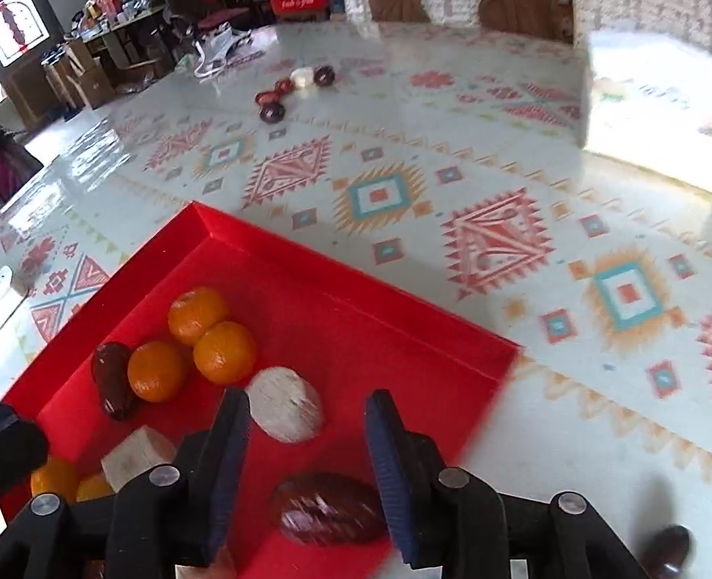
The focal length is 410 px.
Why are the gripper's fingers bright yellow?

They aren't yellow; the gripper's fingers are black.

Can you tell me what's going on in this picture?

A black two-fingered gripper reaches over a red tray holding small orange fruits, dark brown date-like items and pale pieces, on a table with a colourful geometric pattern.

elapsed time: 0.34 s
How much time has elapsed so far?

0.34 seconds have elapsed.

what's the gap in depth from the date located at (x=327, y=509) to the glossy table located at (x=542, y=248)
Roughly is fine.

around 4 inches

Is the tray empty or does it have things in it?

It has things in it

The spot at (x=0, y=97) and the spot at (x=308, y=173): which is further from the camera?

the spot at (x=0, y=97)

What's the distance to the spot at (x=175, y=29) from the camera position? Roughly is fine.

around 107 inches

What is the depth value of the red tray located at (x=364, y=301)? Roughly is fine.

around 9 inches

